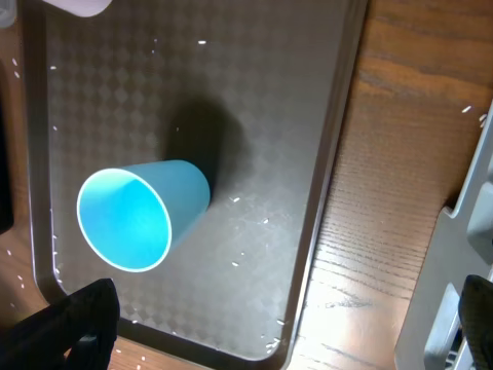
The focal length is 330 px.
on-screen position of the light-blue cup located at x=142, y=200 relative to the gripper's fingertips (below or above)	above
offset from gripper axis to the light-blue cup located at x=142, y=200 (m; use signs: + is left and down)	(0.13, 0.06)
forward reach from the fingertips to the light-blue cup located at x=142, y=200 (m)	0.19
